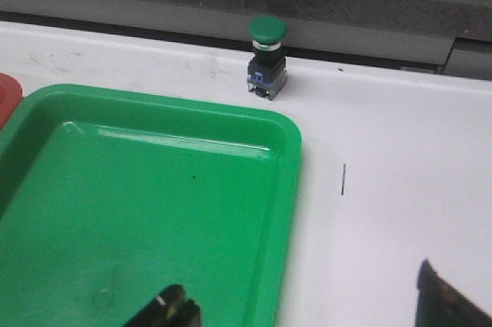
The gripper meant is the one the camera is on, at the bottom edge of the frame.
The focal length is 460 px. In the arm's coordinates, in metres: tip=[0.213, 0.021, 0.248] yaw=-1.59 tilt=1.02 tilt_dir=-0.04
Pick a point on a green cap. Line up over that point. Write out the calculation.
Green cap: at (266, 30)
Where the gripper would land: below the picture
Error right in the picture ≈ -0.027 m
Error up in the picture ≈ 0.345 m
Picture right, in the arm's axes = (cos(yaw), sin(yaw)) = (cos(-1.59), sin(-1.59)) = (-0.019, -1.000)
Picture up, in the arm's axes = (-sin(yaw), cos(yaw)) = (1.000, -0.019)
Move = error right * picture right + error up * picture up = -0.027 * (-0.019, -1.000) + 0.345 * (1.000, -0.019) = (0.346, 0.020) m
Target = tip + move = (0.213, 0.021) + (0.346, 0.020) = (0.559, 0.041) m
Distance to move = sqrt(0.346^2 + 0.020^2) = 0.347 m
Already lined up (within 0.02 m)? 0.347 >= 0.02, so no
